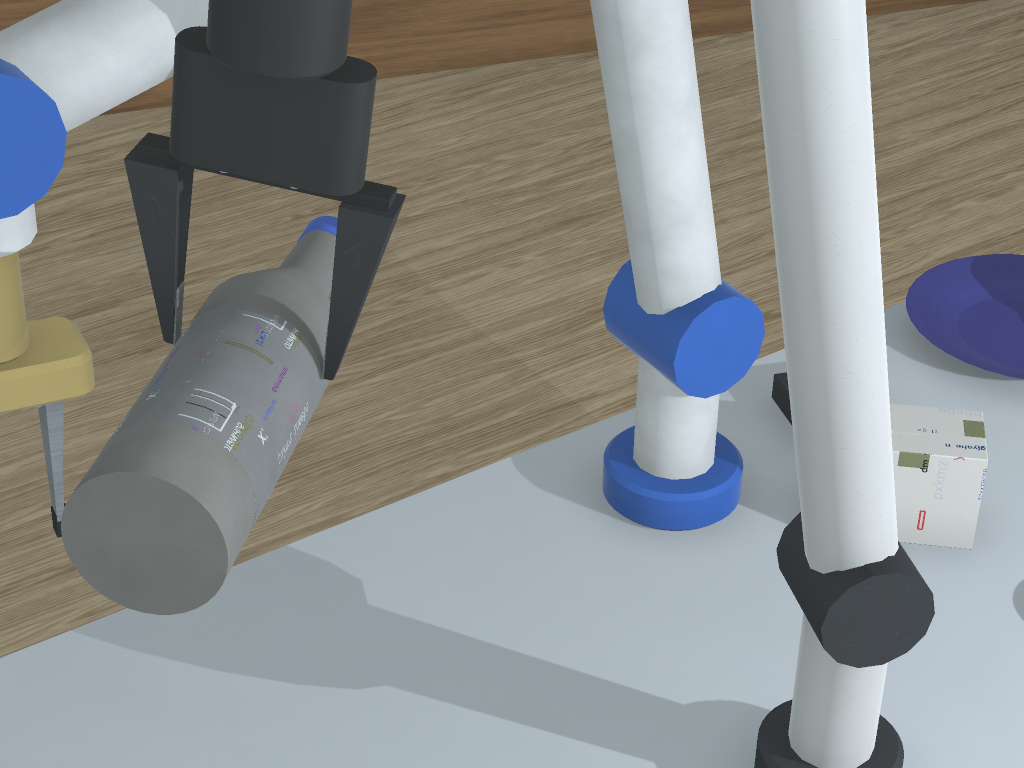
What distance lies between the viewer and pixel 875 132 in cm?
363.5

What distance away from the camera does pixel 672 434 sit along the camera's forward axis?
54.24 inches

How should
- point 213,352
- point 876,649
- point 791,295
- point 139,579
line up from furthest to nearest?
point 876,649, point 791,295, point 213,352, point 139,579

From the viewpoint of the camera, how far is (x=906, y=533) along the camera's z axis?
4.552ft

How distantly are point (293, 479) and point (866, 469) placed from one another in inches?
66.65

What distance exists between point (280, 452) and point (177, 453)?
73 millimetres

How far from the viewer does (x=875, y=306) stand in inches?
37.89

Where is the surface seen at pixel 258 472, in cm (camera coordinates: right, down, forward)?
(-11.4, 4.0, 82.8)

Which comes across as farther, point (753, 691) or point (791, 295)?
point (753, 691)

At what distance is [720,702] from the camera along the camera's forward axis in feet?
4.075

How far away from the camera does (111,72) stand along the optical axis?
98.1 centimetres

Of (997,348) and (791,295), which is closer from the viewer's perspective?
(791,295)

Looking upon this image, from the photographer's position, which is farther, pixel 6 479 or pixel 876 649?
pixel 6 479

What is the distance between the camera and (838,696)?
1108mm

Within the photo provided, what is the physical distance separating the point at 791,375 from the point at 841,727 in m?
0.253

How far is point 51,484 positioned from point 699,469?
1.671 ft

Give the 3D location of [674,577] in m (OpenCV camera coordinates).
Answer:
(0.120, 0.143, 1.355)

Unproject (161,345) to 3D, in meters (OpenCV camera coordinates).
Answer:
(-0.560, -0.061, 2.930)

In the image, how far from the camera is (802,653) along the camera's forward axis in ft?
3.662

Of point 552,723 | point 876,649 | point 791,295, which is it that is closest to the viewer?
point 791,295

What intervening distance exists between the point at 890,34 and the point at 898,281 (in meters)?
1.128

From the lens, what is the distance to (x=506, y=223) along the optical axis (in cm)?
329.4

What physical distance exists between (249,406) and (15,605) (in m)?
1.652
